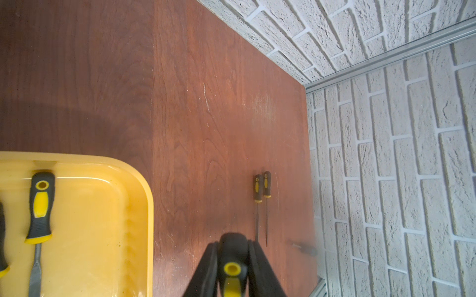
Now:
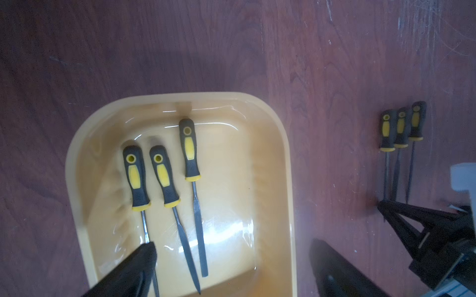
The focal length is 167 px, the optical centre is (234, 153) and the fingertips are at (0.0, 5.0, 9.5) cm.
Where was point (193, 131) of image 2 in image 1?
[53, 185]
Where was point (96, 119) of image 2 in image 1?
out of view
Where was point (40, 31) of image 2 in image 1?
out of view
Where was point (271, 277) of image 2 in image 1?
out of view
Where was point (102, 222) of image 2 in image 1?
out of view
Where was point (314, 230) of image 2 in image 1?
[186, 283]
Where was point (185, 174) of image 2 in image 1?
[26, 235]
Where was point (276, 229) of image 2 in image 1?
[138, 292]
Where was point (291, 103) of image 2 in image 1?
[174, 165]
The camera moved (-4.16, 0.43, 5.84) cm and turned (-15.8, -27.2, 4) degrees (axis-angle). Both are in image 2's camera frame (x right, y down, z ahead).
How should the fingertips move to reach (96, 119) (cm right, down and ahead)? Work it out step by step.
Match in image 1: out of view, so can't triangulate
Estimated depth: about 10.8 cm
Right of the camera = (x - centre x) * depth / focal length = (96 - 234) * 10.8 / 167 = -8.9 cm
Down from the camera = (y - centre y) * depth / focal length = (119 - 153) * 10.8 / 167 = -2.2 cm
From the fingertips = (right, down, depth) - fingertips = (-8.9, -2.2, 10.8) - (0.0, 5.0, 9.5) = (-8.9, -7.2, 1.3) cm
Between the fingers? no
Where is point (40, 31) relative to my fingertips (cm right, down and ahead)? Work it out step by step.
Match in image 1: out of view, so can't triangulate
Estimated depth: about 14.6 cm
Right of the camera: about -16.9 cm
Down from the camera: about -10.0 cm
From the fingertips = (right, down, depth) - fingertips = (-16.9, -10.0, 14.6) - (0.0, 5.0, 9.5) = (-16.9, -15.0, 5.1) cm
Between the fingers? no
